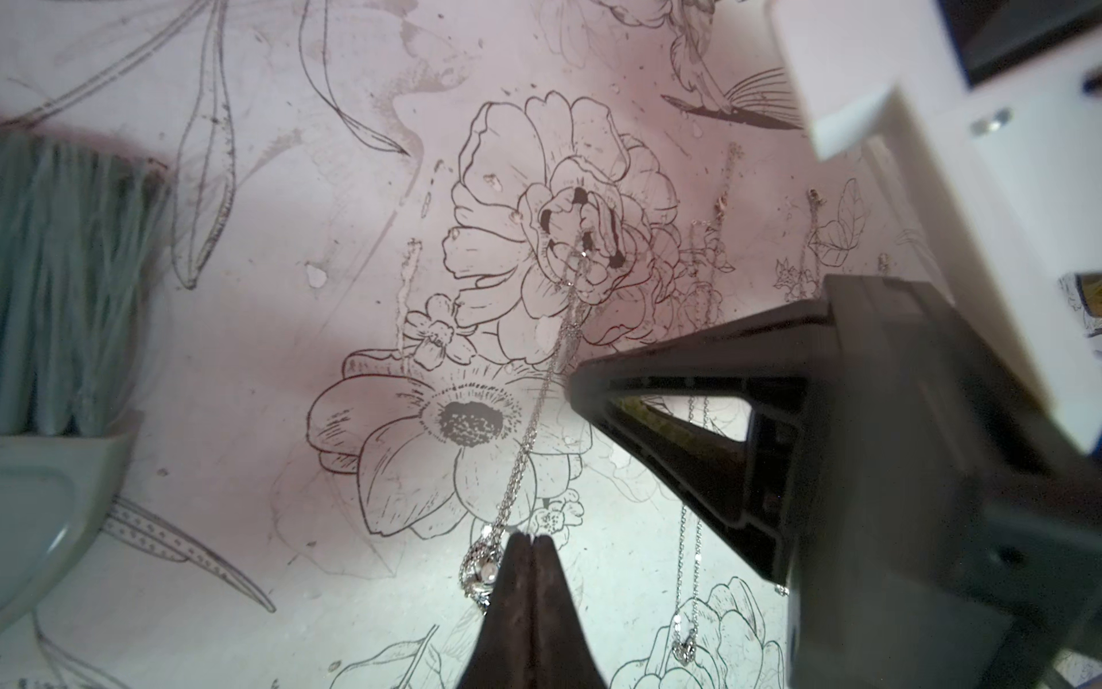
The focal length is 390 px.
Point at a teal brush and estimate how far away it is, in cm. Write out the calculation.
Pixel: (82, 202)
Opposite edges: (85, 149), (85, 549)
Size in pixels = 549 - 149 = 400 px
Real size ≈ 8.9 cm
Depth = focal length · real size / size in pixels = 390 · 8.9 / 400 = 8.7 cm
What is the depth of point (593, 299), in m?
0.157
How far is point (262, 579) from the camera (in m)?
0.109
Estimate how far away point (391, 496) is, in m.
0.124
